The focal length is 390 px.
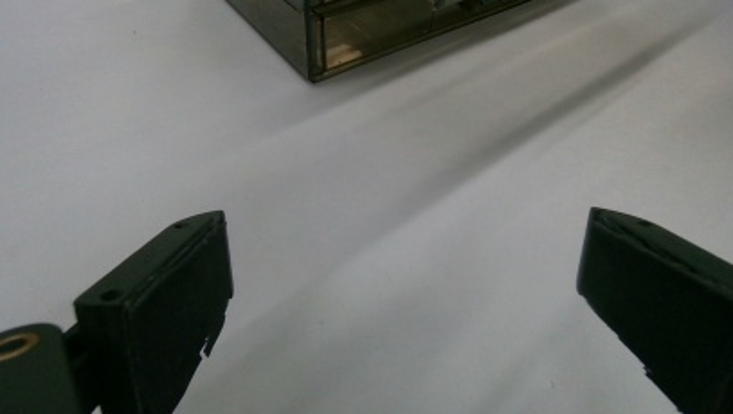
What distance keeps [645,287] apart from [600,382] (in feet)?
0.232

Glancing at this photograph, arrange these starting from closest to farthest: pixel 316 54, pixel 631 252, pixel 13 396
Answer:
pixel 13 396 → pixel 631 252 → pixel 316 54

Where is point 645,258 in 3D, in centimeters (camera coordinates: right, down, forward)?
(4.7, 0.9, 6.6)

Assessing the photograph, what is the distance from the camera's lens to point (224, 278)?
8.4 centimetres

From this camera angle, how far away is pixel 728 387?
59 millimetres

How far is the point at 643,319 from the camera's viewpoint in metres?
0.069

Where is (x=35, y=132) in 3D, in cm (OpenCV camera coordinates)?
(-14.3, -3.2, 16.6)

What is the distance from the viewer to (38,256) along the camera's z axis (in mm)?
132

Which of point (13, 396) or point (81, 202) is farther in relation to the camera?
point (81, 202)

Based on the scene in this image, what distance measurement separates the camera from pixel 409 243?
0.145m

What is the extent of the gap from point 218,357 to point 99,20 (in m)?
0.213

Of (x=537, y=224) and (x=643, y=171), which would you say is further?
(x=643, y=171)

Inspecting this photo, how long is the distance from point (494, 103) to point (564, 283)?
9.9 centimetres

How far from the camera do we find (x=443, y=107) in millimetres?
193

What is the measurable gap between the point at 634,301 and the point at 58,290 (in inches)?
6.23

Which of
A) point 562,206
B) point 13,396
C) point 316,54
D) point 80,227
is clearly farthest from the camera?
point 316,54

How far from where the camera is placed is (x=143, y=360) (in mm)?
62

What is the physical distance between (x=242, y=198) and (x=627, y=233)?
0.126 m

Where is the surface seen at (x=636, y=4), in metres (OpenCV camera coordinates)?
(0.190, -0.143, 0.273)

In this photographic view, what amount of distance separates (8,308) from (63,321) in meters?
0.019

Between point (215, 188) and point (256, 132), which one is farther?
point (256, 132)

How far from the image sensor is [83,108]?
0.580 feet

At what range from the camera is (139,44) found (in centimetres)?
20.9
